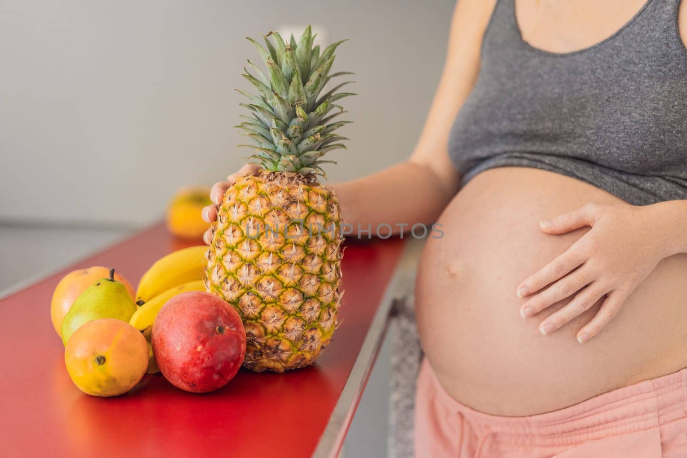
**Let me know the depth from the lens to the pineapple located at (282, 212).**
791 millimeters

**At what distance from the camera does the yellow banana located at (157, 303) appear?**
851 millimeters

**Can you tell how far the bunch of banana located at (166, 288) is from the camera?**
935 millimeters

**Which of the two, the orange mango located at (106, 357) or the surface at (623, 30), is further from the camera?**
the surface at (623, 30)

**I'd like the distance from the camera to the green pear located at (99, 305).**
821 millimeters

